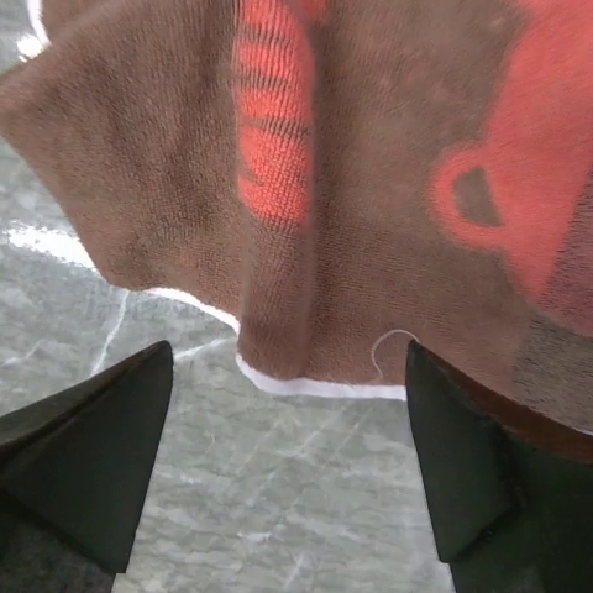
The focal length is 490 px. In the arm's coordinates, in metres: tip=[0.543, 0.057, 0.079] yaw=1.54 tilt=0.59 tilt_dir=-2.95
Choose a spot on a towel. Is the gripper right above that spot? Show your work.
Towel: at (361, 176)
Where the gripper would land: (299, 325)
Error right in the picture ≈ 0.018 m
Error up in the picture ≈ 0.051 m
Picture right, in the arm's axes = (cos(yaw), sin(yaw)) = (cos(1.54), sin(1.54)) = (0.031, 1.000)
Picture up, in the arm's axes = (-sin(yaw), cos(yaw)) = (-1.000, 0.031)
Move = error right × picture right + error up × picture up = 0.018 × (0.031, 1.000) + 0.051 × (-1.000, 0.031) = (-0.050, 0.020) m
New position = tip + move = (0.543, 0.057) + (-0.050, 0.020) = (0.493, 0.077) m
Length of the move = √((-0.050)² + 0.020²) = 0.054 m
Lined up (within 0.02 m)? 0.054 ≥ 0.02, so no
